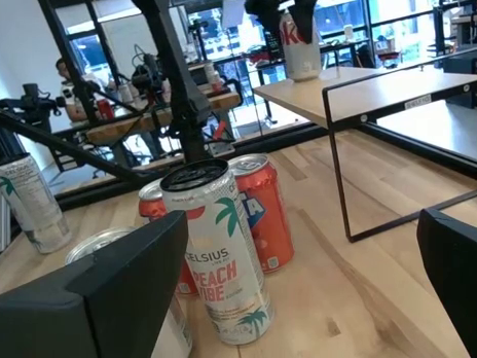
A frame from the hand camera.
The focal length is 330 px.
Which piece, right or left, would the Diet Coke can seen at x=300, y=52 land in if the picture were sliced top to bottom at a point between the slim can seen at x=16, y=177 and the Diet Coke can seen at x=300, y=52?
Right
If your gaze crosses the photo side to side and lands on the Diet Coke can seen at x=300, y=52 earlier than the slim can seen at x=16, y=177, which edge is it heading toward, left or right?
Left
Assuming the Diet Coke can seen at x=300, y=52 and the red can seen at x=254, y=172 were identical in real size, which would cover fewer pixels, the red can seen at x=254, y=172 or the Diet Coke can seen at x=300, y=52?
The Diet Coke can
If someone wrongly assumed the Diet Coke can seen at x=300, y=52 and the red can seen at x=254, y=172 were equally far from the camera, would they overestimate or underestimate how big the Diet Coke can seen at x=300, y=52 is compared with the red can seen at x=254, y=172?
Underestimate
